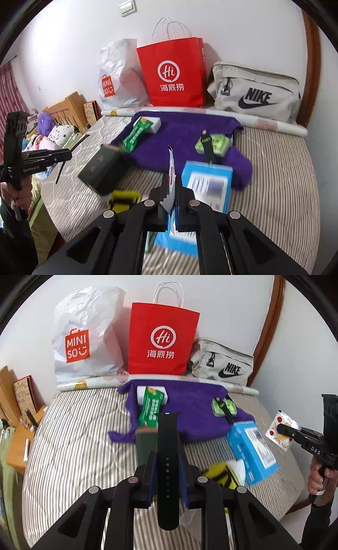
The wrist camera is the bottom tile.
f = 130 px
Operator: How far is the striped bed at column 74, row 444 from me, looking through this camera? [centimeters] Answer in a sentence.
Robot: Looking through the camera, the striped bed at column 74, row 444 is about 23.5cm away.
Operator: camera to the black watch strap at column 168, row 444 longer than camera to the red paper bag at column 163, row 342? True or false?
Robot: False.
Operator: What depth does the camera see the surface at column 101, row 453 at? [centimeters] Answer in a sentence.
Robot: Along the camera's viewing axis, the surface at column 101, row 453 is 24.0cm out.
Operator: camera to the yellow pouch at column 220, row 475 distance pls
[centimeters] Answer in a sentence.
Robot: The yellow pouch at column 220, row 475 appears at a camera distance of 21.2cm.
Operator: Find the distance between the surface at column 181, row 514 and the camera. [centimeters] Answer in a sentence.
Robot: Seen from the camera, the surface at column 181, row 514 lies at a depth of 18.8cm.
Operator: Which is the far one, the white Miniso bag at column 84, row 345 or the surface at column 72, row 378? Answer in a sentence.
Robot: Of the white Miniso bag at column 84, row 345 and the surface at column 72, row 378, the one sitting further away is the surface at column 72, row 378.
